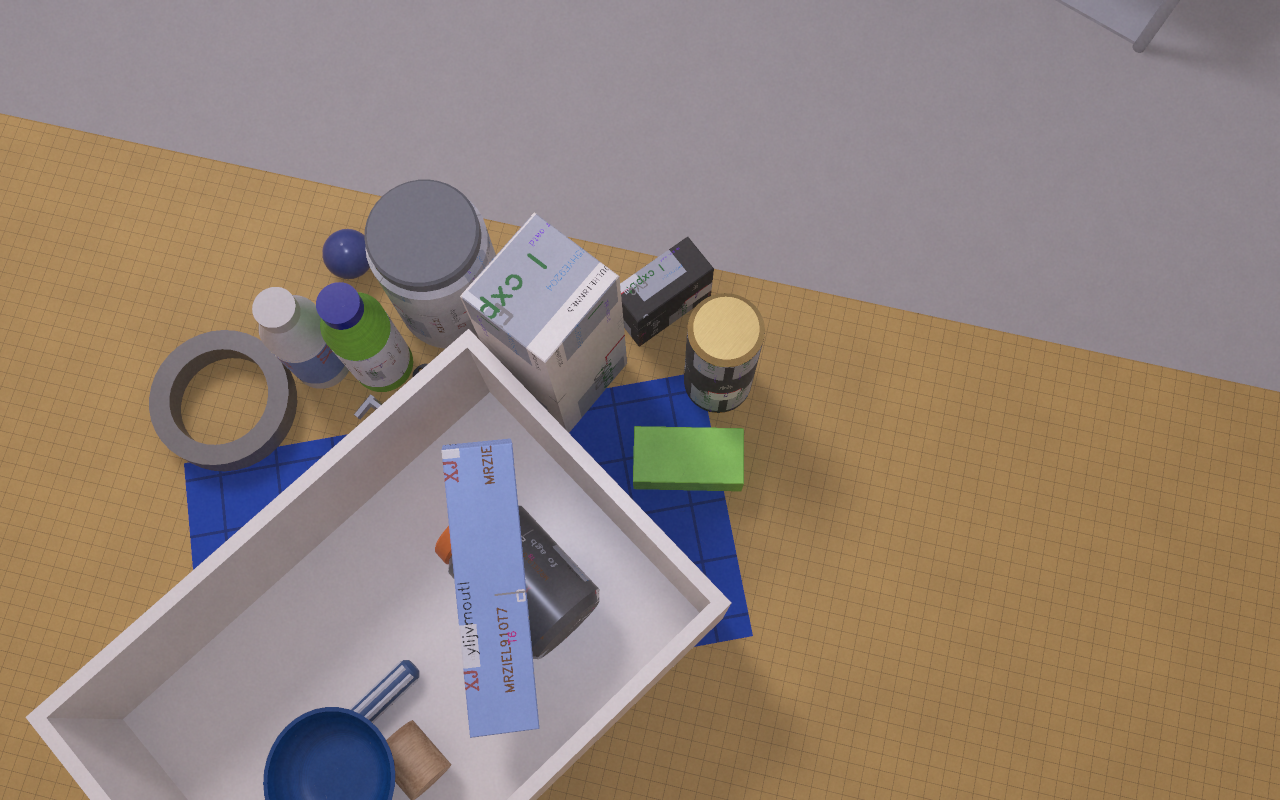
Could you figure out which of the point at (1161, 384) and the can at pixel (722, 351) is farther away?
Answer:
the point at (1161, 384)
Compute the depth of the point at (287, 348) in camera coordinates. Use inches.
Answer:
approx. 34.6in
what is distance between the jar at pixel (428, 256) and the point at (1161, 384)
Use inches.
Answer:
approx. 22.5in
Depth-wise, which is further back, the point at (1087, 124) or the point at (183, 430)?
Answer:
the point at (1087, 124)
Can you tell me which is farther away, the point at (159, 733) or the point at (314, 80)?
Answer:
the point at (314, 80)
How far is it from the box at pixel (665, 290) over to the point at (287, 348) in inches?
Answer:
approx. 10.9in
